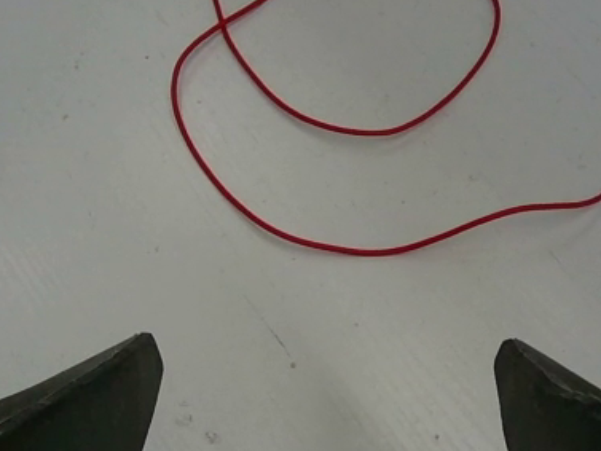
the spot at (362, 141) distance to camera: 33 centimetres
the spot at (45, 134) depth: 35 centimetres
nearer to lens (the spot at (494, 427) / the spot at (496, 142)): the spot at (494, 427)
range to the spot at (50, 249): 32 centimetres
